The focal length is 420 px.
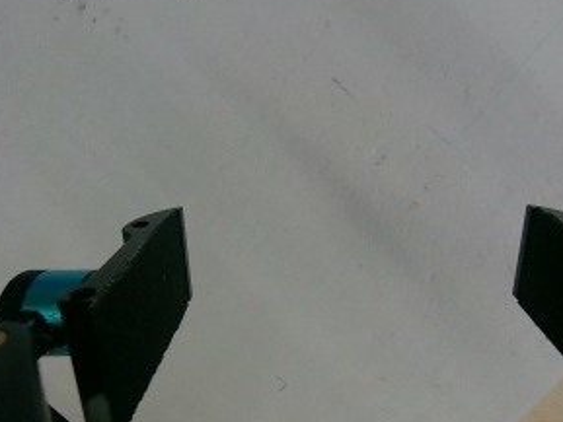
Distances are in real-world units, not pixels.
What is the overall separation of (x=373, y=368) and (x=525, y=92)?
0.511 feet

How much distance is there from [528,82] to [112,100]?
203mm

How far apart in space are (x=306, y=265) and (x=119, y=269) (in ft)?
0.480

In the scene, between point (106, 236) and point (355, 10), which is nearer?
point (355, 10)

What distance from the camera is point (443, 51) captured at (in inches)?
7.64

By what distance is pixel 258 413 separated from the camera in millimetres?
229

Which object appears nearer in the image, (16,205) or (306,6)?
(306,6)

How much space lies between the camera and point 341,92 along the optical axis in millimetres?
202

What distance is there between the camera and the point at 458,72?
19.4cm

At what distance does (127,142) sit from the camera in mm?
219

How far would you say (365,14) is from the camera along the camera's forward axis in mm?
197

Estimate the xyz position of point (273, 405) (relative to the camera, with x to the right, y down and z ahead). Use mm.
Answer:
(-4, 104, 228)

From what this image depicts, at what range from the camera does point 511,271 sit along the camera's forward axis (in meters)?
0.203

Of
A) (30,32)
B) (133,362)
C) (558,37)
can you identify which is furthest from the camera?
(30,32)

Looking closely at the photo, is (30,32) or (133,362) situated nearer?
(133,362)

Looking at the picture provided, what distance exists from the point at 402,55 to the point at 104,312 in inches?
7.03

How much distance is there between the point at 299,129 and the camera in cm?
20.7

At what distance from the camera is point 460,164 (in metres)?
0.199

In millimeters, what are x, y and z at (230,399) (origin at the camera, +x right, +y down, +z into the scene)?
(-27, 102, 231)

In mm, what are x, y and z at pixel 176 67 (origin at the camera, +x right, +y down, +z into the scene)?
(-52, -71, 211)

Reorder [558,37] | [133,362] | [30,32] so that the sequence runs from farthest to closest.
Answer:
1. [30,32]
2. [558,37]
3. [133,362]

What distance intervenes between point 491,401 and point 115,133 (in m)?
0.237

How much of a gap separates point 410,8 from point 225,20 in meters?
0.088
